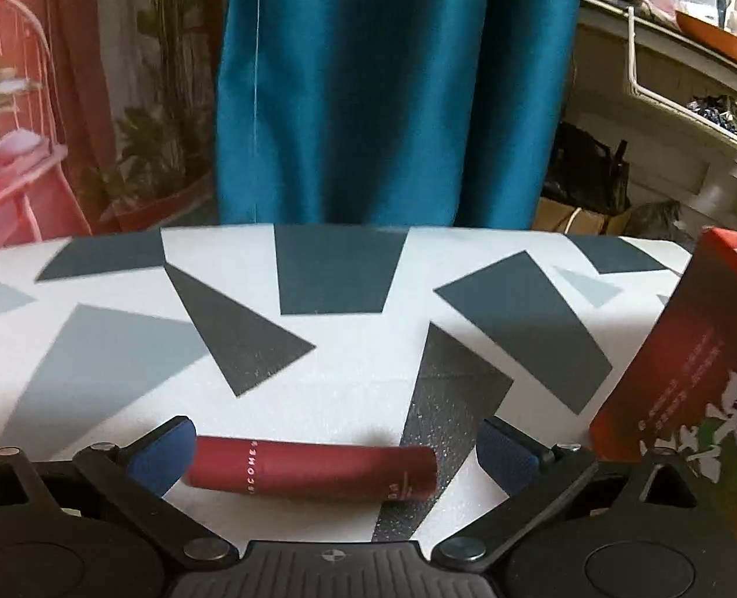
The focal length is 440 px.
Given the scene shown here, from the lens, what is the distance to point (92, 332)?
0.220 meters

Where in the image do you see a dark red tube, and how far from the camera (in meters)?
(311, 469), 0.156 meters

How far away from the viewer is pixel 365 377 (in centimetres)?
22.0

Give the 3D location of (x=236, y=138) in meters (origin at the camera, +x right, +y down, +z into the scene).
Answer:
(-0.091, -0.114, 0.284)

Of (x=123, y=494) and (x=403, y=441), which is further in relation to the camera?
(x=403, y=441)

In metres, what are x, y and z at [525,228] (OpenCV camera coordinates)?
(0.163, -0.073, 0.429)

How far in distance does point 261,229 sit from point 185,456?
23.1cm

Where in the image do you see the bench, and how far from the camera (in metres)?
[343, 367], 0.223 metres

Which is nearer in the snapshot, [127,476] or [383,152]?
[127,476]

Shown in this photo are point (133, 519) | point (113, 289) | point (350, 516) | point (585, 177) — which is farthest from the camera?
point (585, 177)

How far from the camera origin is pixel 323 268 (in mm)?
292

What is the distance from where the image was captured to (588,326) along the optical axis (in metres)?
0.271

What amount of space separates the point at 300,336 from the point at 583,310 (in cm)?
19.6

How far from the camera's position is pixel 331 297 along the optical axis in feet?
0.877

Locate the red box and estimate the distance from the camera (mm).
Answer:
[705,367], 125 mm

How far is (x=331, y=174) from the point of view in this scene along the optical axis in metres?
0.339

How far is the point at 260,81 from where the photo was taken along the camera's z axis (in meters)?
0.261

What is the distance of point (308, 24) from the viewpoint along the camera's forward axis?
243 millimetres

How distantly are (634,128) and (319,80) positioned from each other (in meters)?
0.952

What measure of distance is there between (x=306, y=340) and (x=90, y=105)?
68.6 cm
